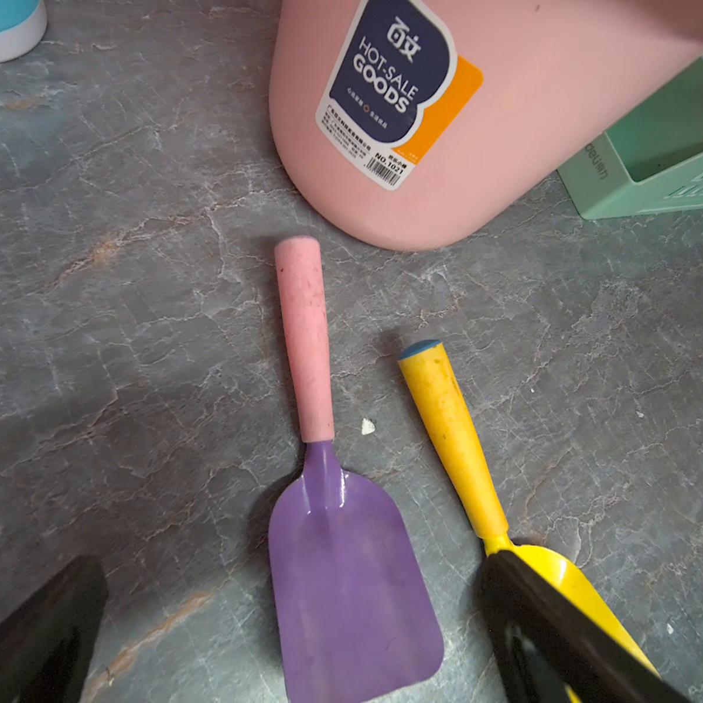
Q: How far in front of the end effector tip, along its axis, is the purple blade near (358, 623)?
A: 43 millimeters.
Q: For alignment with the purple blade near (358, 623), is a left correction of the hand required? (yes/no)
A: No.
